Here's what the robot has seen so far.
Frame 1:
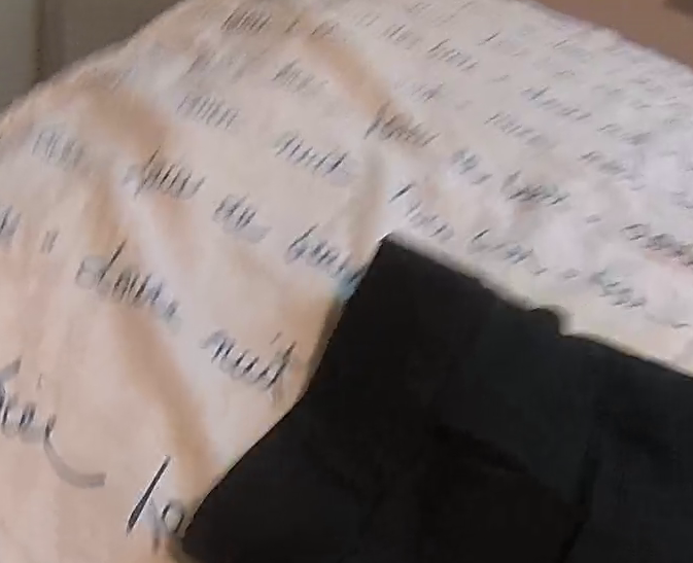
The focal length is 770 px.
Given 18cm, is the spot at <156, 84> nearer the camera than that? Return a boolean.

False

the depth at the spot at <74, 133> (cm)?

35.6cm.

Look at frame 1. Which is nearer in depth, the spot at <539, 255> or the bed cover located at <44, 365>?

The bed cover located at <44, 365>.

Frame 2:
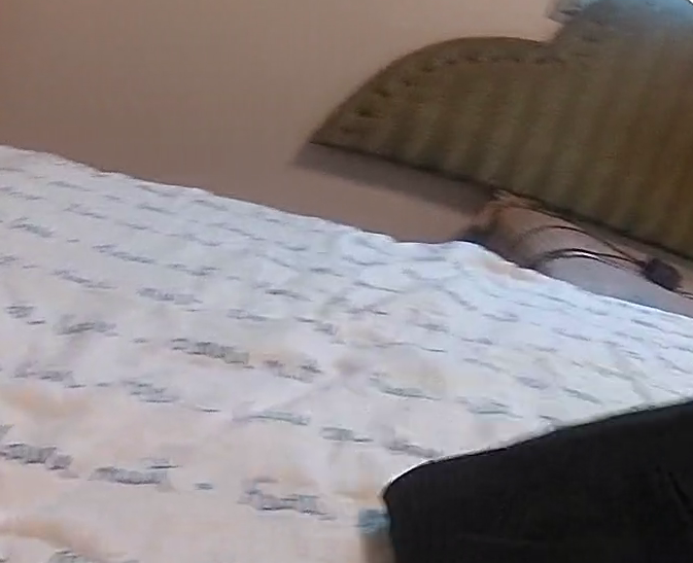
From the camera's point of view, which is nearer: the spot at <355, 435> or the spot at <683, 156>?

The spot at <355, 435>.

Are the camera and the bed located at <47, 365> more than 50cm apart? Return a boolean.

False

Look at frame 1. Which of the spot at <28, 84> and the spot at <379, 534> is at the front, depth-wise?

The spot at <379, 534>.

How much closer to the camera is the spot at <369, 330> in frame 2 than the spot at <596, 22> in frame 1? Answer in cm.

86.3cm.

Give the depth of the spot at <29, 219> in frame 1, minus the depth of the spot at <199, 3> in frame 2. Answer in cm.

-117.0cm.

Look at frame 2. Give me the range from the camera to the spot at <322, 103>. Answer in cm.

154.0cm.

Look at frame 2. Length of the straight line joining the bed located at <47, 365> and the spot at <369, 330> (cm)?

24.3cm.

